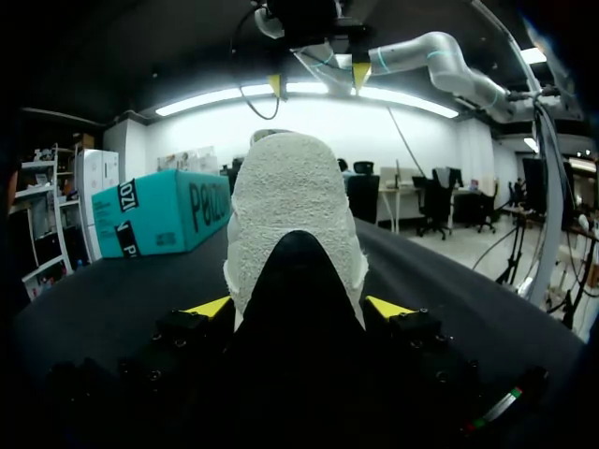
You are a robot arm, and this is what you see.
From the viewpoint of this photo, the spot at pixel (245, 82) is 230.9 centimeters away.
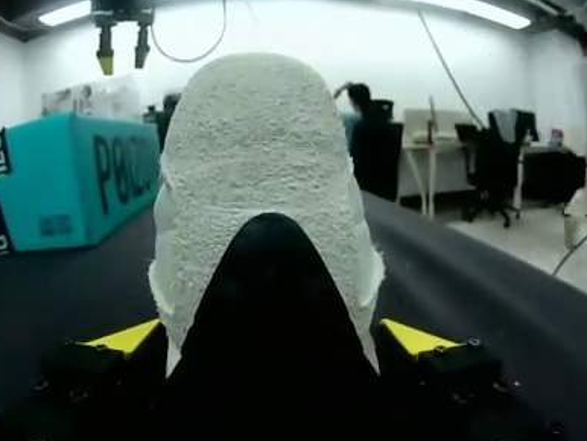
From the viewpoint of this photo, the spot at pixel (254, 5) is 279.1 centimeters away.
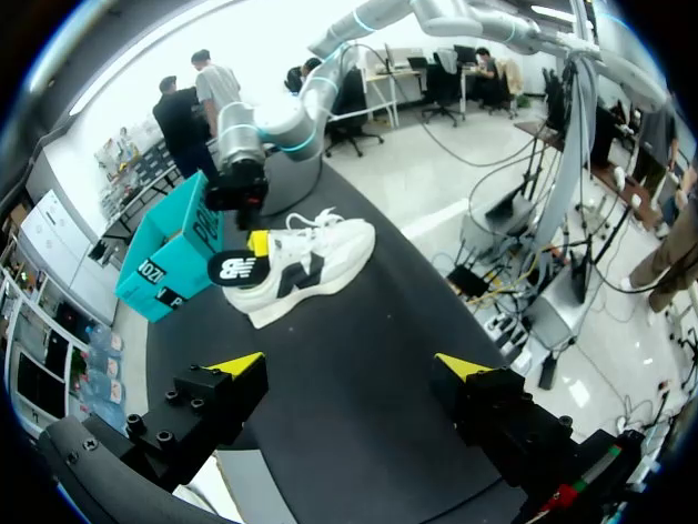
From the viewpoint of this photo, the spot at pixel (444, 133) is 241.8 centimeters away.
